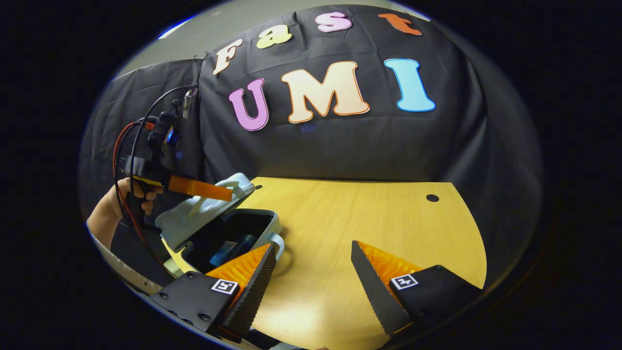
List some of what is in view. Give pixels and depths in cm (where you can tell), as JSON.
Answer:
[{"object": "suitcase", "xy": [228, 228]}, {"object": "wooden table", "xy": [370, 228], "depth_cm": 44.6}]

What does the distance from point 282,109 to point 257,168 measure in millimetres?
430

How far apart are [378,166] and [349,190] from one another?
7.86 inches

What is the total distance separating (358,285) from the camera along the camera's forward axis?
270 mm

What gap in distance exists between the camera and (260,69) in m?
0.625

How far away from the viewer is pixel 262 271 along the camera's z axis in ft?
0.306

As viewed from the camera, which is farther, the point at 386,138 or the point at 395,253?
the point at 386,138

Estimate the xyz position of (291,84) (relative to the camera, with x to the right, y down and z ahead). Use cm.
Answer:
(-9.8, -52.8, 63.2)

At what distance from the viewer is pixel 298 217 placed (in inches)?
22.01

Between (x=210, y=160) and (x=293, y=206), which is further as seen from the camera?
(x=210, y=160)

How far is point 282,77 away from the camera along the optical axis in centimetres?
62.3

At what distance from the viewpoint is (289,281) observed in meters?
0.305

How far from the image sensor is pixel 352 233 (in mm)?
442

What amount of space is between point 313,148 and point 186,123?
0.942 m

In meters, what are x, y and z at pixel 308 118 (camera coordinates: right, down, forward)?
(-0.011, -0.326, 0.694)

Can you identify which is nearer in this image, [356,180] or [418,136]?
[418,136]

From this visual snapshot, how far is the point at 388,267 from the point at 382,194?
0.582 meters

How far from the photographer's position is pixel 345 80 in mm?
563
